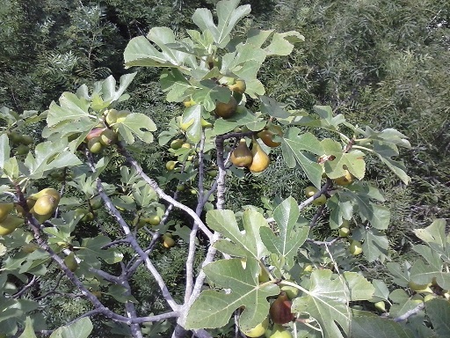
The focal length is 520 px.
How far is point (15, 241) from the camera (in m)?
1.180
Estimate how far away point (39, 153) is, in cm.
104.5
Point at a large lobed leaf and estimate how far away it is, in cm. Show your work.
Location: (233, 298)
Edge pixels: (185, 322), (272, 283)
Apparent size = sqrt((272 - 185)^2 + (322 - 283)^2) = 95 px
True size ≈ 15.2 cm
Depth = focal length * true size / apparent size = 520 * 15.2 / 95 = 83.2 cm
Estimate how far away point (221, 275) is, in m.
0.848
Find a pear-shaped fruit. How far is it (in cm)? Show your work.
Location: (258, 158)
Edge pixels: (256, 141), (260, 172)
Apparent size = sqrt((260 - 256)^2 + (172 - 141)^2) = 31 px
True size ≈ 6.5 cm
Depth = focal length * true size / apparent size = 520 * 6.5 / 31 = 109.0 cm
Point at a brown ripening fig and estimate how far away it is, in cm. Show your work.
Location: (281, 310)
Edge pixels: (281, 323), (282, 291)
Apparent size = sqrt((282 - 281)^2 + (323 - 291)^2) = 32 px
True size ≈ 5.4 cm
Depth = focal length * true size / apparent size = 520 * 5.4 / 32 = 87.8 cm
